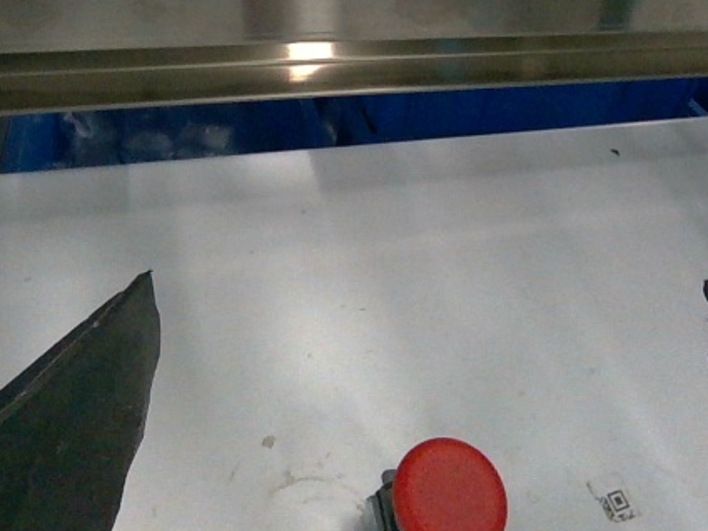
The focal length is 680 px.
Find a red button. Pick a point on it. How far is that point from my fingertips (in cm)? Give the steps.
Where the fingertips would meet: at (433, 320), depth ≈ 10.0 cm
Red button: at (448, 490), depth ≈ 21.6 cm
Ahead = object depth − fingertip depth = 21.6 − 10.0 = 11.6 cm
Right of the fingertips ≈ 1.5 cm
Down from the fingertips ≈ 8.1 cm
Total distance = √(ahead² + right² + down²) = √(11.6² + 1.5² + 8.1²) = 14.2 cm
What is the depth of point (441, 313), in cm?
35.3
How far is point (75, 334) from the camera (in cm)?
8.4
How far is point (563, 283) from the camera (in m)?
0.38
